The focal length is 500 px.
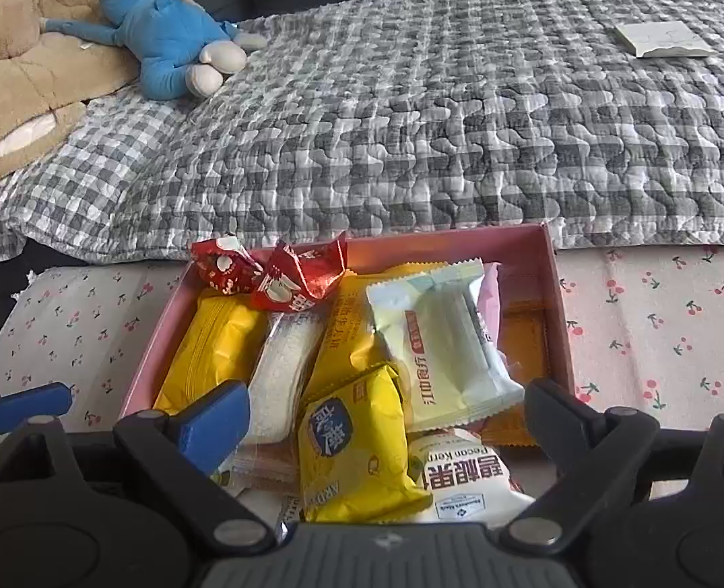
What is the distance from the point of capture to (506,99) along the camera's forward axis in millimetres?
352

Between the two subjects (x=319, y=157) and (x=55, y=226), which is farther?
(x=55, y=226)

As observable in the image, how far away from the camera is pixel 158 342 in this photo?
0.32 metres

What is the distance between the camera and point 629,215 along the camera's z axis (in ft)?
0.99

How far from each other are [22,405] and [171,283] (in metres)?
0.22

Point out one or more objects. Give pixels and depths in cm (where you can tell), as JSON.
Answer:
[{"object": "pale green pack", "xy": [437, 345], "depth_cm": 24.7}, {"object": "pink box", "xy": [551, 297], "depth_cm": 26.6}, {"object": "pecan pack", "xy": [471, 476], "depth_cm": 20.0}, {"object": "paper", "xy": [663, 38]}, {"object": "yellow cracker pack", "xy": [353, 445], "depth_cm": 21.1}]

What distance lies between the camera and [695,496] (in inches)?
2.21

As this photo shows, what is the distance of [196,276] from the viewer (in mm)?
364

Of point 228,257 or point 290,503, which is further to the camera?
point 228,257

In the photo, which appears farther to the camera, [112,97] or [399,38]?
[112,97]

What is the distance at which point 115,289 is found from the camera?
1.446 ft

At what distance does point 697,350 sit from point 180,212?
1.372ft

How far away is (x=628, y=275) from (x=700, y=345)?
0.237ft

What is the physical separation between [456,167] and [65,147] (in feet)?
1.60

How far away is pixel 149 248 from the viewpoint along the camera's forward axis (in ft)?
1.40

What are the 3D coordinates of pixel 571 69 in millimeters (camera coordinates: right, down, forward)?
(171, -184, 357)

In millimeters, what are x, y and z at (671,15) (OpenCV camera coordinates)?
(343, -307, 416)

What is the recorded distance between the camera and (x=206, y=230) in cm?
41.4
